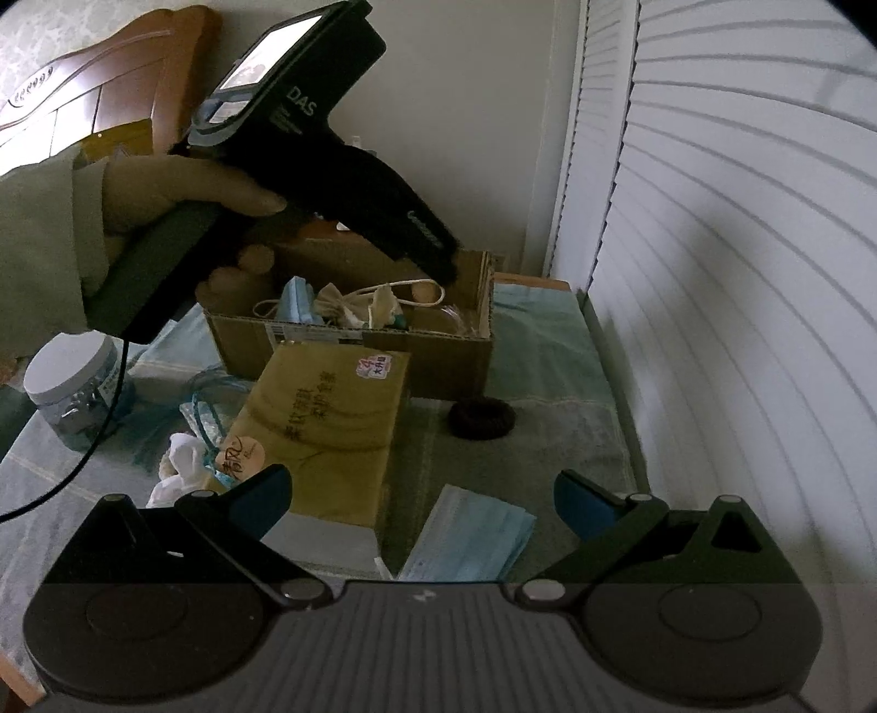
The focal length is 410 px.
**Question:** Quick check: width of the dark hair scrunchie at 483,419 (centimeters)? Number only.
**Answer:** 4.9

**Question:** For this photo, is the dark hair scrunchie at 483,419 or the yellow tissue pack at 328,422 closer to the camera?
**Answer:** yellow tissue pack

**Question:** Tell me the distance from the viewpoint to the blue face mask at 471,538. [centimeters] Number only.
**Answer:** 20.5

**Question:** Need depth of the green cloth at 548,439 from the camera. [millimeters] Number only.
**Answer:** 281

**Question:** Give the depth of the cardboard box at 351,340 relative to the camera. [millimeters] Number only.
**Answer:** 282

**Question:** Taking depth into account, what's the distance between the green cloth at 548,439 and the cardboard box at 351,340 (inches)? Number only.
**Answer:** 6.1

